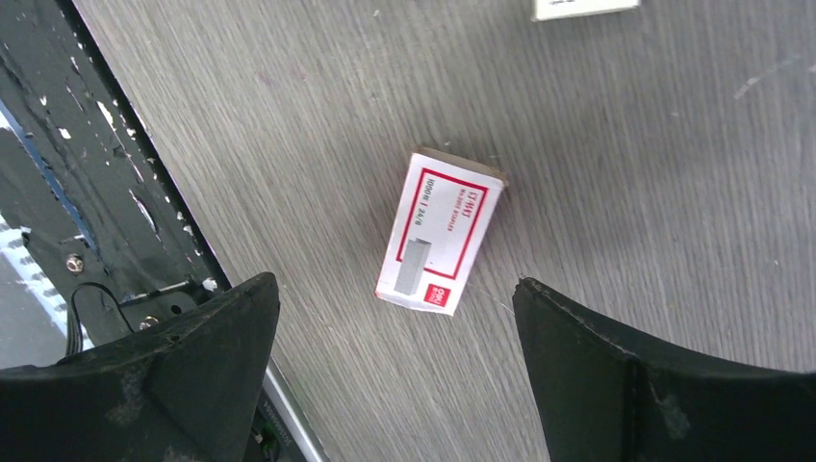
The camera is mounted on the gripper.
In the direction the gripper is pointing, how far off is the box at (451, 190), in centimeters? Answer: About 3.5 centimeters.
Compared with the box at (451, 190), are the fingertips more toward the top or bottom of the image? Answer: Bottom.
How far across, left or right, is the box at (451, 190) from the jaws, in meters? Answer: Right 0.022 meters.
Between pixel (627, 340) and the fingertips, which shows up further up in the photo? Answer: The fingertips.
